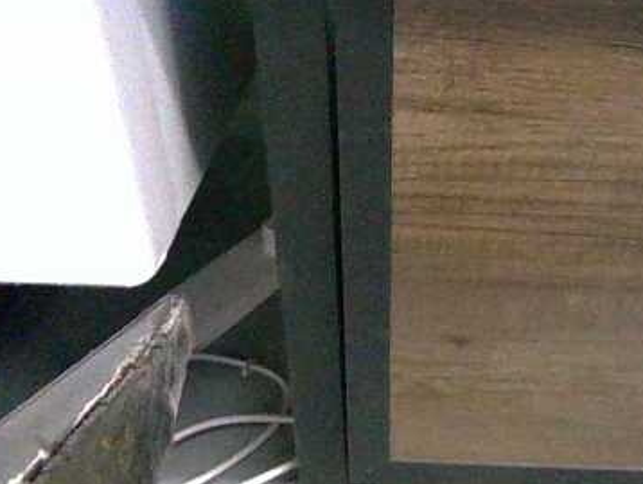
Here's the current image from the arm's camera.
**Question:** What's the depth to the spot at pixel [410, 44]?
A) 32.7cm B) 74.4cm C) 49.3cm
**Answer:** A)

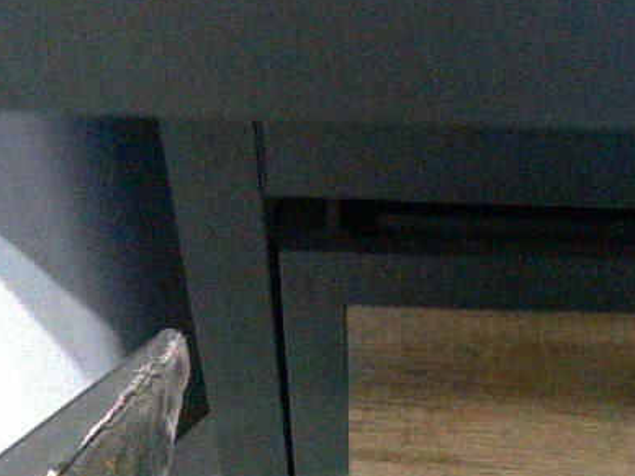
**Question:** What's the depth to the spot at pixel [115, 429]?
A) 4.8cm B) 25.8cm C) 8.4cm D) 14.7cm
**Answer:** C)

